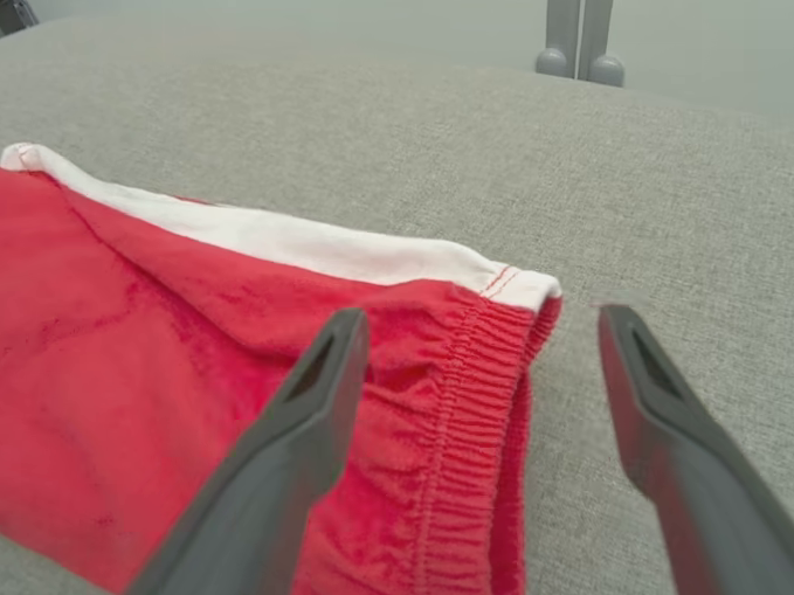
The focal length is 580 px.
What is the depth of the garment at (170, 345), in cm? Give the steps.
Real size ≈ 13.5 cm
Edge pixels: (113, 591), (204, 204)
Apparent size = √((204 - 113)² + (591 - 204)²) = 398 px
Distance = focal length · real size / apparent size = 580 · 13.5 / 398 = 19.7 cm
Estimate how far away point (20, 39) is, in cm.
48.6
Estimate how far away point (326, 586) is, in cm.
13.5
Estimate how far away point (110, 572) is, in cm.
16.8
